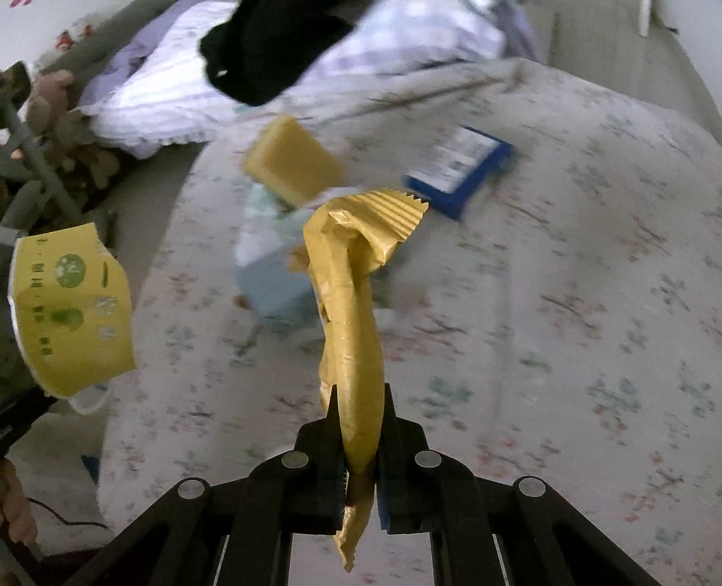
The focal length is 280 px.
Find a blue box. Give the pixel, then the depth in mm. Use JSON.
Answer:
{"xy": [460, 169], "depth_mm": 215}

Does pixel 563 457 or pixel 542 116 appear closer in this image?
pixel 563 457

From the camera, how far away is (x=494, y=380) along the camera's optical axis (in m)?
0.179

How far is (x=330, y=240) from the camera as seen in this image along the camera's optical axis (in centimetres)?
8.6

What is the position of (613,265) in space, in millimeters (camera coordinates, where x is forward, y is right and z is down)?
(170, 200, -27)

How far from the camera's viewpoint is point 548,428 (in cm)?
15.2

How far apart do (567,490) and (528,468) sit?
36 mm

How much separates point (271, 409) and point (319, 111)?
328mm

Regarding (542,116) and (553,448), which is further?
(542,116)

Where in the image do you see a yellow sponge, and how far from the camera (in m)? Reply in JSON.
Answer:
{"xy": [291, 157], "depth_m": 0.220}

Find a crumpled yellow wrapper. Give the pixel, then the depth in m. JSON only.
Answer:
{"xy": [352, 315], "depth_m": 0.084}

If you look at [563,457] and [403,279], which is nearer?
[563,457]

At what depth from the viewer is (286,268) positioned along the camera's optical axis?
7.77 inches

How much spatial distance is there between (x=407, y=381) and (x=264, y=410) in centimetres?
11.9

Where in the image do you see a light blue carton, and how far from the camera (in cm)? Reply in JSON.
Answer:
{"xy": [275, 288], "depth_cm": 19.5}

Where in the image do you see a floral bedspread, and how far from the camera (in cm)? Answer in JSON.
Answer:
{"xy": [563, 315], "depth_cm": 17.5}

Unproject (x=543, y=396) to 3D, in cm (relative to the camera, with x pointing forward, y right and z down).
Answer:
(16.2, 12.1, 6.5)

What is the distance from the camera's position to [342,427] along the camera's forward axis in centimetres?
8.3

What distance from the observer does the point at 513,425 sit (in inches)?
6.41

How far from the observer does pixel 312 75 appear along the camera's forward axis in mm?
276

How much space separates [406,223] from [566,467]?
18.6 cm

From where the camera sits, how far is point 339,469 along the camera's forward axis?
0.072 metres
